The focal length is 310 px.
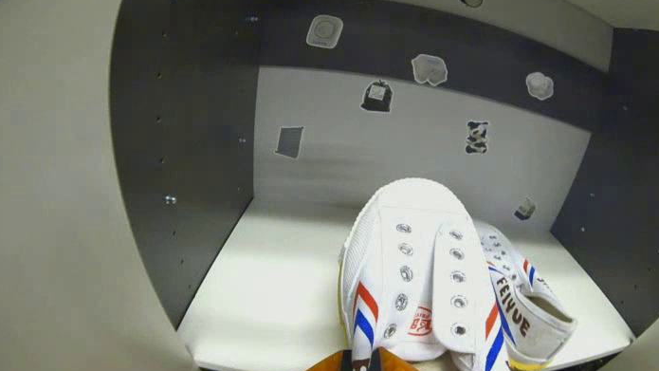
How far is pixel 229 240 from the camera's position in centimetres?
33.5

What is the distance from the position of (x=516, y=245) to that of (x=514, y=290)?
0.663 feet

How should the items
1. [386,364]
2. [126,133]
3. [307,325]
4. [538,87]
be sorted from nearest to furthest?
[386,364]
[126,133]
[307,325]
[538,87]

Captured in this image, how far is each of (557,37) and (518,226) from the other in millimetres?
352

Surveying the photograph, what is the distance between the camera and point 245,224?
1.215 feet

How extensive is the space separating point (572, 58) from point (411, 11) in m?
0.253

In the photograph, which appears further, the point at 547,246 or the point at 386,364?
the point at 547,246

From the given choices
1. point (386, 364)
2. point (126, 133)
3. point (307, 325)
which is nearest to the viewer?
point (386, 364)

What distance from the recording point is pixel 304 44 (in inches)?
13.05

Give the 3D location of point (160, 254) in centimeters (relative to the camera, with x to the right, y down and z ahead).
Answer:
(-12.2, 5.3, 18.9)

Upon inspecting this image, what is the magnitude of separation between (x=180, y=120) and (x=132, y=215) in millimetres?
87

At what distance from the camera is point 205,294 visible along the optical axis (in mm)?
250

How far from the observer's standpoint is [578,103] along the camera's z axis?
0.329m

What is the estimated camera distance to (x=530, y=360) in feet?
0.526

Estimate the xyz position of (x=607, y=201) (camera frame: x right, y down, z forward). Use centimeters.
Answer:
(39.2, 1.4, 29.7)

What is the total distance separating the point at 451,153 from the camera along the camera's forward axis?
0.386m

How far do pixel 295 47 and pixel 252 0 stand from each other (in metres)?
0.091

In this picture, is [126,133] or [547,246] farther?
[547,246]

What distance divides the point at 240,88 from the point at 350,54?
13.6 centimetres

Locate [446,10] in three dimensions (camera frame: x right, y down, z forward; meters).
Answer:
(0.135, -0.250, 0.297)

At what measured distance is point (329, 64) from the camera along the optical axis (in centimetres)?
34.2

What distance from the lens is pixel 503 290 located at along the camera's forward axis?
217 mm

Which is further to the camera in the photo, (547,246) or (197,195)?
(547,246)
